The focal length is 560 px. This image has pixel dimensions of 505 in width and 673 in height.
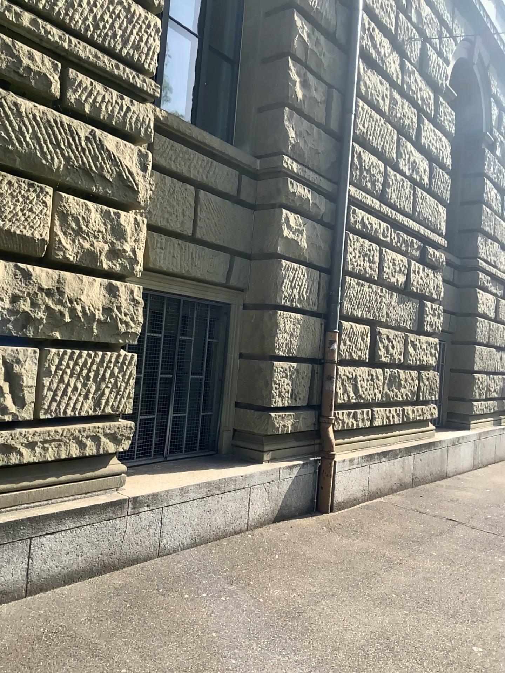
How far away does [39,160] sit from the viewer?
348 cm

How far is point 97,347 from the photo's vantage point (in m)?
3.88

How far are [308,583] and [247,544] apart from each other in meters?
0.82

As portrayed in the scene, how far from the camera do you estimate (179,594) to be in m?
3.56

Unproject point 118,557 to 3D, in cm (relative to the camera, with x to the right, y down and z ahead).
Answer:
(-93, 159, 391)

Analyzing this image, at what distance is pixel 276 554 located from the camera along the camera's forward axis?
174 inches

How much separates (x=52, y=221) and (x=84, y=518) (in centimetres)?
193

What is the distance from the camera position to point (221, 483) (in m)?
4.75

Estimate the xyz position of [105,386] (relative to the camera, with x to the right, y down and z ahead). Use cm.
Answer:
(-103, 40, 394)

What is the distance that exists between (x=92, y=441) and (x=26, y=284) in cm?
117

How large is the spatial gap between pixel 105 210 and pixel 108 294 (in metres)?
0.58

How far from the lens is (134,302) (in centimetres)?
412

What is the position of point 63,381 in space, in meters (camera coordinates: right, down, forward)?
(-1.23, 0.34, 3.67)

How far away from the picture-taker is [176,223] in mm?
4941

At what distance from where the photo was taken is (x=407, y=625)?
3512 millimetres

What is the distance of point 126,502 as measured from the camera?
12.9ft

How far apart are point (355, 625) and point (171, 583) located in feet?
3.94
